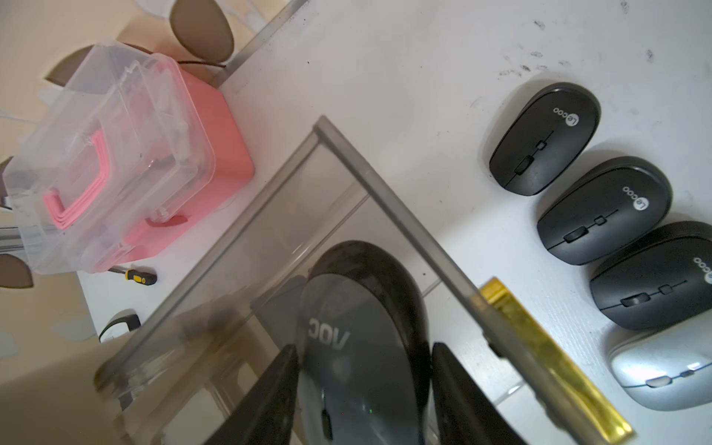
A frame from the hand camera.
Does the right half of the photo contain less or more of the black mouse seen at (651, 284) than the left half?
more
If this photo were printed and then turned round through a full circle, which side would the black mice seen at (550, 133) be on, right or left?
right
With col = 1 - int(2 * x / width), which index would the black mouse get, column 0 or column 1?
column 0
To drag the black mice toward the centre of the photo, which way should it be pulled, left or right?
left
